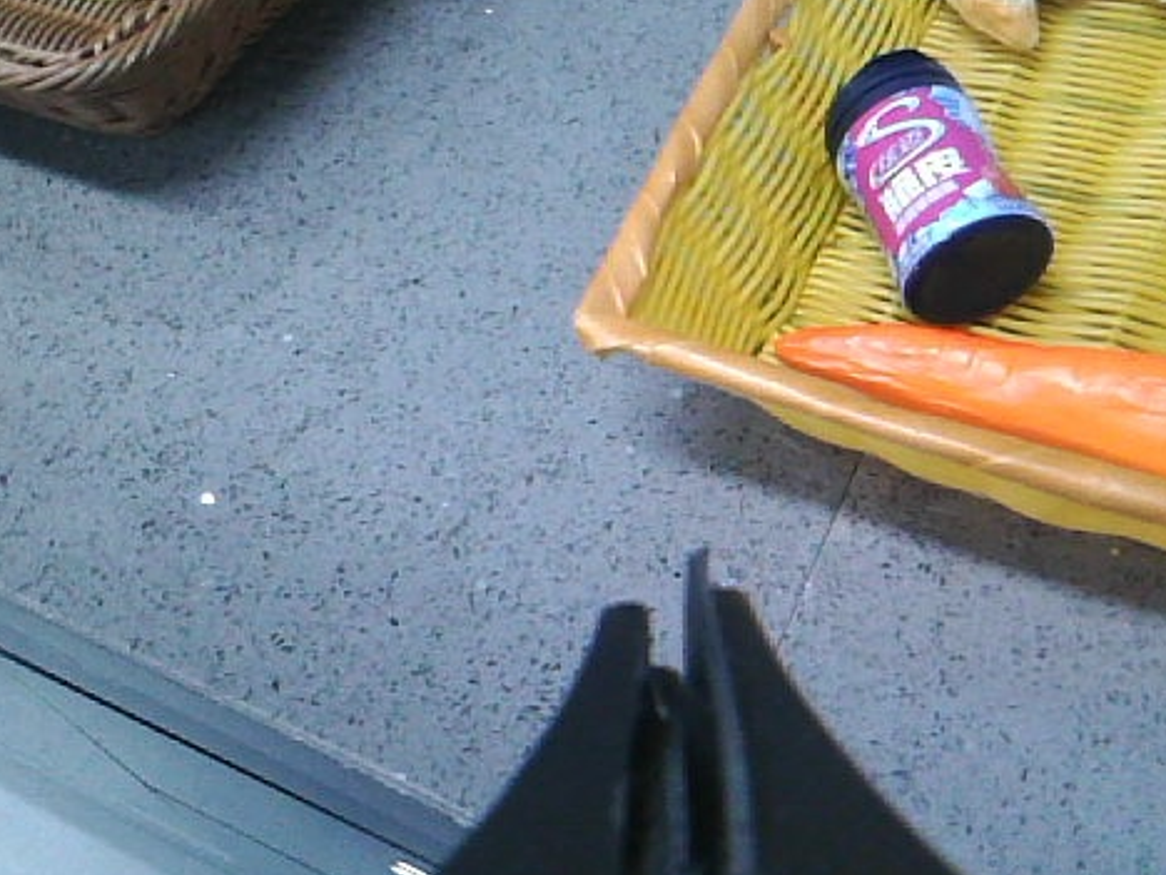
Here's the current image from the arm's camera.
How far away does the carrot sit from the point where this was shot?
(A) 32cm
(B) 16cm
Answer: (A)
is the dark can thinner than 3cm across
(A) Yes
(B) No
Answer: (B)
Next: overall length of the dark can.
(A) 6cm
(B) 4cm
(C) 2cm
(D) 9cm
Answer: (D)
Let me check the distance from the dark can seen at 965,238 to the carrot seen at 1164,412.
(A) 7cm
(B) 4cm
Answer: (A)
